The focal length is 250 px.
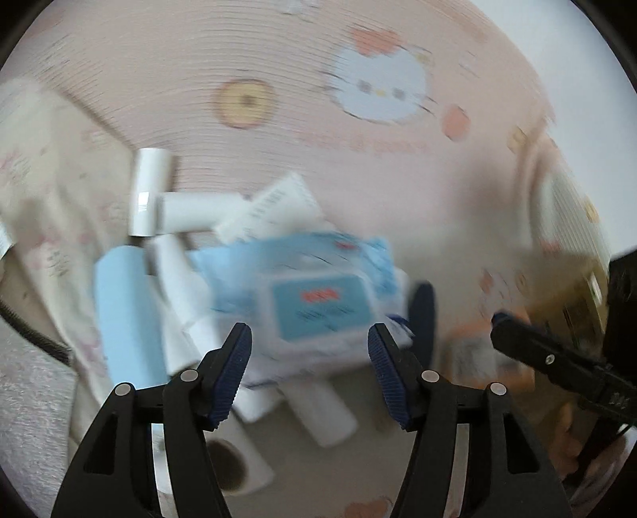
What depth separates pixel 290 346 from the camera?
16.3 centimetres

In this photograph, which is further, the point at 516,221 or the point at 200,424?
the point at 516,221

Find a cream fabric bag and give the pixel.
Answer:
[48, 191]

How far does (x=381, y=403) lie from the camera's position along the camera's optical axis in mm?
213

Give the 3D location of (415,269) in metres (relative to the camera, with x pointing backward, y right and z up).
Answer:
(-0.300, 0.130, -0.003)

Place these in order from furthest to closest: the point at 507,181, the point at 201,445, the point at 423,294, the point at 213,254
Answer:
the point at 507,181 → the point at 423,294 → the point at 213,254 → the point at 201,445

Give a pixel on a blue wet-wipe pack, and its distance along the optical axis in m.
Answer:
(315, 295), 0.183 m

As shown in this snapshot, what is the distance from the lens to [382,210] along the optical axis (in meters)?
0.322

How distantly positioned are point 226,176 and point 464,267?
0.352m

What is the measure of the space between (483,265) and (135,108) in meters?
0.552

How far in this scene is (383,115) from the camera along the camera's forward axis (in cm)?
27.5

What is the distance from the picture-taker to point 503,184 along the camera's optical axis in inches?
14.55

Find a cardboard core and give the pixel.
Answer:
[235,462]

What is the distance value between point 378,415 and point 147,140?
0.392 m

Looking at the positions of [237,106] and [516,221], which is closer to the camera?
[237,106]

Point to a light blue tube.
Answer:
[124,311]

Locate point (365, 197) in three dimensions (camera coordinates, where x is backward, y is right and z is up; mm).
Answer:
(-314, 66, 95)

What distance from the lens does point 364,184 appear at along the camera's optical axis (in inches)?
12.20

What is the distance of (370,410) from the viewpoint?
0.687 feet

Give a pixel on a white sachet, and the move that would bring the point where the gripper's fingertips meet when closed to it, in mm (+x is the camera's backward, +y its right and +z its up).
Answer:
[279,207], offset (-143, -42, 104)

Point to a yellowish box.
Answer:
(573, 287)

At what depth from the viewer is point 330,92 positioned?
24.3 cm

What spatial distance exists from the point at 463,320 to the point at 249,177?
32.6 centimetres
